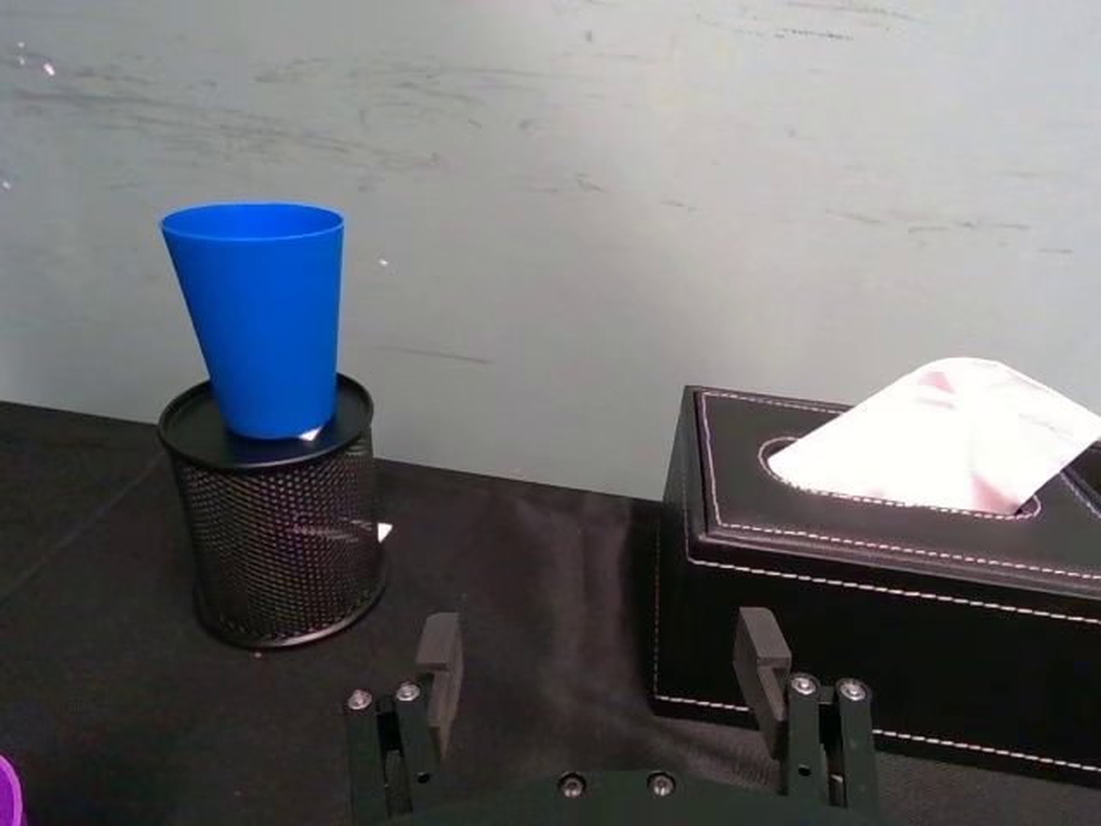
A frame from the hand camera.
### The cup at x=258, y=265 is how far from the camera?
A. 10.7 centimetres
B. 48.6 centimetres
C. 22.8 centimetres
C.

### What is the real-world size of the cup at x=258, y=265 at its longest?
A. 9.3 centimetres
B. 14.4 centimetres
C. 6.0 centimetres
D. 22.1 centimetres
A.

